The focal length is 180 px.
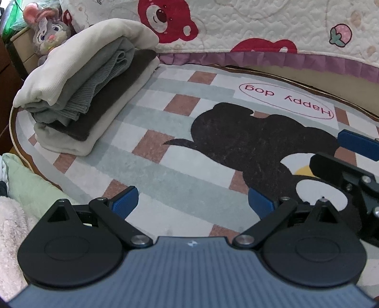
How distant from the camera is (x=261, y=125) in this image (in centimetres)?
36.1

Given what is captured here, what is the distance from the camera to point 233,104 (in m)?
0.41

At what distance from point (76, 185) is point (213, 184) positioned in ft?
0.93

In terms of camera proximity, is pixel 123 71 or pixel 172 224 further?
pixel 123 71

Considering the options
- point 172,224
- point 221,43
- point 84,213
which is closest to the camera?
point 84,213

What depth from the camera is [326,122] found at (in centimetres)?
35.4

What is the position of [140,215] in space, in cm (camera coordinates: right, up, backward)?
(-8.1, -10.2, -27.9)

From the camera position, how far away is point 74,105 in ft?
0.93

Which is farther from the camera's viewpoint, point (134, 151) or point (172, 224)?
point (134, 151)

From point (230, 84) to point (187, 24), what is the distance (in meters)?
0.25

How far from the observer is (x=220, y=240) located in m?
0.06

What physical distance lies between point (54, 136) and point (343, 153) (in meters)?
0.71

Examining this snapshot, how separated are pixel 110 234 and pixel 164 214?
0.23 metres

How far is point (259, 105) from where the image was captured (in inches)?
15.71

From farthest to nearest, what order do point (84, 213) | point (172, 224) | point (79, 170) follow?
point (79, 170) > point (172, 224) > point (84, 213)

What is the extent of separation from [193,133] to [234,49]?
30.1cm

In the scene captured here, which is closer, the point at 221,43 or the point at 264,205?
the point at 264,205

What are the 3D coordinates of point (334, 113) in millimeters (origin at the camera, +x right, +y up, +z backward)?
(403, 109, -366)

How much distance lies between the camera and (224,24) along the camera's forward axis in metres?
0.41

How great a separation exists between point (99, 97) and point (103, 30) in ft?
0.48

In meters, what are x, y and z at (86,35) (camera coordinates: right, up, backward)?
(-0.197, 0.224, -0.243)

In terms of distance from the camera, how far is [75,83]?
26.6cm

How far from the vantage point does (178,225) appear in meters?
0.27
